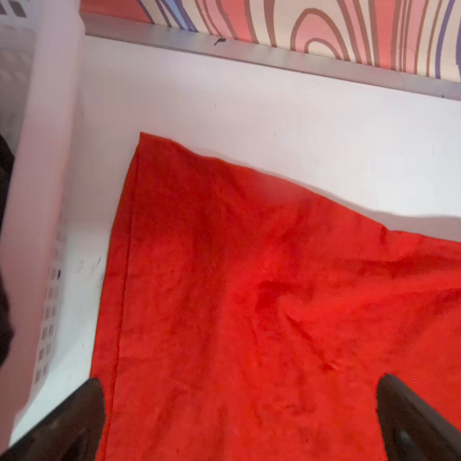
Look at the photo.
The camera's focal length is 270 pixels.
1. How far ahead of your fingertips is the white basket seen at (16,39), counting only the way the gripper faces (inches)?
About 5.5 in
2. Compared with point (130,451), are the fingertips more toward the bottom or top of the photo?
Top
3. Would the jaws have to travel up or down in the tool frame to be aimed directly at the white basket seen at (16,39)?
Up
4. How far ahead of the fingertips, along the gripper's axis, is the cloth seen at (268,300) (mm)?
About 101 mm
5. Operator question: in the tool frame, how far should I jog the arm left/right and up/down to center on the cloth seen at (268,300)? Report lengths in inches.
1.0 in right, 1.6 in down
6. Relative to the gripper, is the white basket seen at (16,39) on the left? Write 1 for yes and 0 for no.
1
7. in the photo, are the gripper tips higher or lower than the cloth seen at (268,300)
Lower
